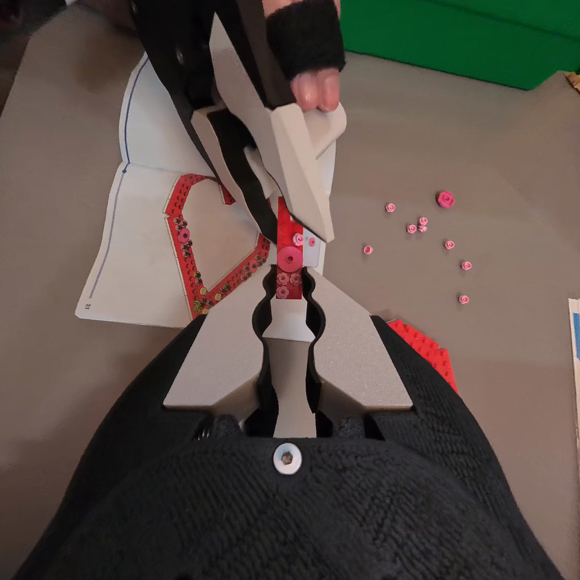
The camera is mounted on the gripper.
The camera is separated from the round dark pink plate @ x=288, y=259 by 0.148 m.
When the dark pink rose stud @ x=445, y=199 and the open white instruction booklet @ x=141, y=251 are compared by camera distance, the farther is the dark pink rose stud.
When the green plastic bin @ x=455, y=34 and the narrow red lego strip @ x=287, y=226 are compared by distance to the camera, the closer is the narrow red lego strip.
Seen from the camera, the surface at x=407, y=441 lies at a depth of 0.056 m.
